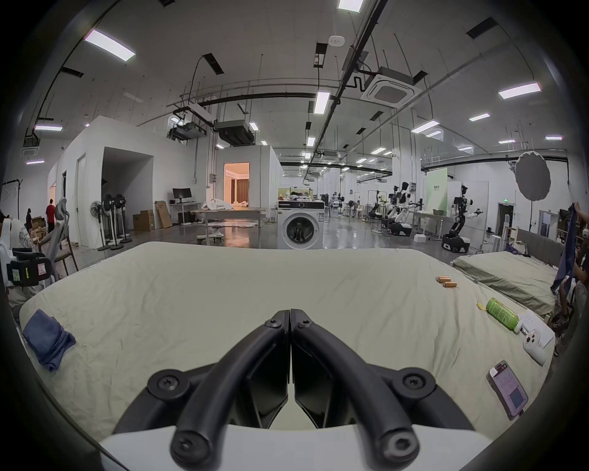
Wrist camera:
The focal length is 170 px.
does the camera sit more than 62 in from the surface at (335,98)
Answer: Yes.
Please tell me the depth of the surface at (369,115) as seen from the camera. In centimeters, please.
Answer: 655.2
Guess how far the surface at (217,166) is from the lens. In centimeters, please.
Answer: 651.3
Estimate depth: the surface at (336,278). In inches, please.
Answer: 25.7
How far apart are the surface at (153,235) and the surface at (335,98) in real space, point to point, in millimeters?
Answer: 5985
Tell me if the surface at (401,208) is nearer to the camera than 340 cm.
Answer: No.
